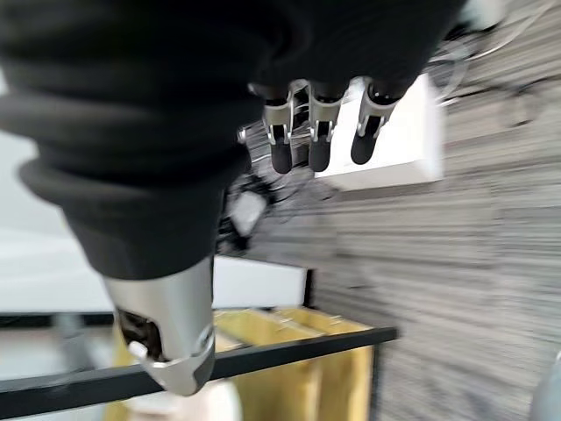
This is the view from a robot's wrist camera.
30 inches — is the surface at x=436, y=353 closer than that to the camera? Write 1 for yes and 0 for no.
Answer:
1
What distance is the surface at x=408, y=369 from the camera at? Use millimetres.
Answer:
609 millimetres
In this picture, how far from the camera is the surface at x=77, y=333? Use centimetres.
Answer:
43.0 centimetres
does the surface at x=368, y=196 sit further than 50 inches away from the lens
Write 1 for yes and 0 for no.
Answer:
0
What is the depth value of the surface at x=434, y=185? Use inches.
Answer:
25.5 inches
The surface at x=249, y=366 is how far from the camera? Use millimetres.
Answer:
339 millimetres
